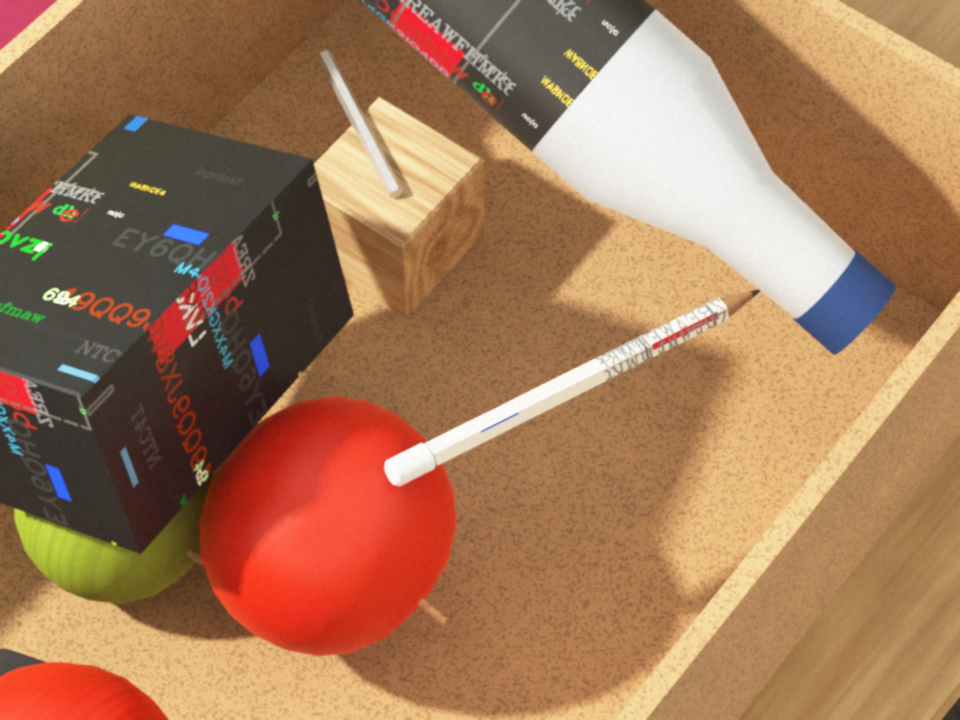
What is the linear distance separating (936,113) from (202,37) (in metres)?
0.264

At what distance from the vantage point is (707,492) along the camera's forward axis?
0.795 meters

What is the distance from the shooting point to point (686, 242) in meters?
0.849

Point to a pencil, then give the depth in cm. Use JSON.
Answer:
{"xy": [561, 389], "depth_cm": 71.4}

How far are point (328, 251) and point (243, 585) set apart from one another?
109 mm

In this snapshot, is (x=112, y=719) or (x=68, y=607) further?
(x=68, y=607)

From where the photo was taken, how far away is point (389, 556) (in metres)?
0.697

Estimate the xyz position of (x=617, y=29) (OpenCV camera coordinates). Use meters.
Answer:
(0.042, -0.102, 0.713)

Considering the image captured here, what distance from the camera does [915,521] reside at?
2.600 ft

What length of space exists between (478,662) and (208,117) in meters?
0.242

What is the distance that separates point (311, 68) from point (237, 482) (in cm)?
24.1

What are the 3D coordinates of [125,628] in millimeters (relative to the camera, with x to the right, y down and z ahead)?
(-118, 89, 768)

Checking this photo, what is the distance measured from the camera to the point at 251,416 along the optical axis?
2.347 ft

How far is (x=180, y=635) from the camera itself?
76.7 cm

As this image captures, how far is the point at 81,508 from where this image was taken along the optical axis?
0.685 meters

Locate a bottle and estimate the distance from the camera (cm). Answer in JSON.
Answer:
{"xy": [646, 139], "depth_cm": 71.2}

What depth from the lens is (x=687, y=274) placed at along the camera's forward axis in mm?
842

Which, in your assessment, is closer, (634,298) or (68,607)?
(68,607)

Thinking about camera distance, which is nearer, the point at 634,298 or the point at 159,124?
the point at 159,124
